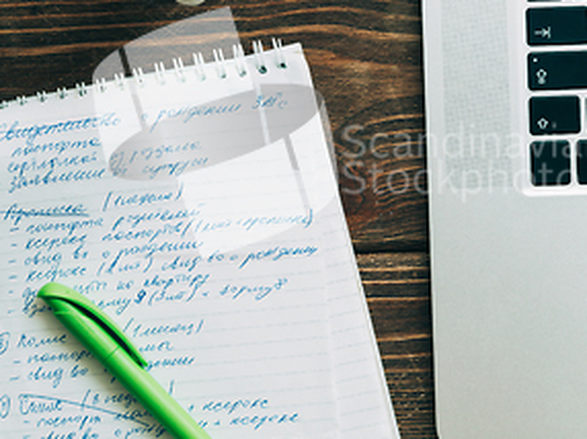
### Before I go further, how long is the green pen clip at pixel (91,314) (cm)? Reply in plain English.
I'd put the green pen clip at pixel (91,314) at 5.4 centimetres.

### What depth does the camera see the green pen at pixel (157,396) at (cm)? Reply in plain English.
About 39.2 centimetres.

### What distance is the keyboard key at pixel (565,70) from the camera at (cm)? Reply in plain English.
I'd estimate 37.8 centimetres.

